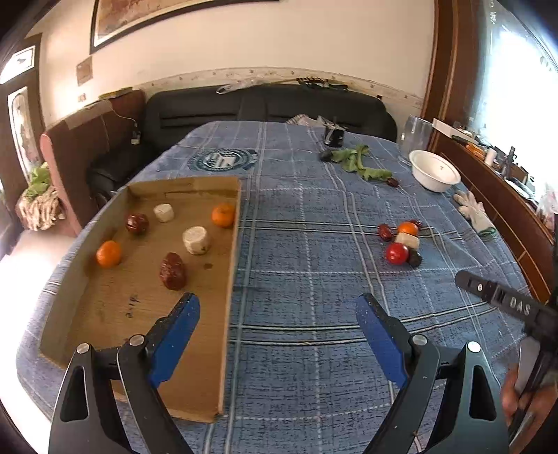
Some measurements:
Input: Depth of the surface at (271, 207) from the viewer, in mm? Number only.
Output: 327
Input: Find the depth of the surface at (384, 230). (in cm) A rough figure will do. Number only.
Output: 29
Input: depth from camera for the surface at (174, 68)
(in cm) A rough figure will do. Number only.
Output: 119
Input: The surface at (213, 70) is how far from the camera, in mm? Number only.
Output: 1227
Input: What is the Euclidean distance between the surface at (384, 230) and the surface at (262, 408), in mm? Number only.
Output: 270
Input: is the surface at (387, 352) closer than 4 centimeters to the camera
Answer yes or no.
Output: No
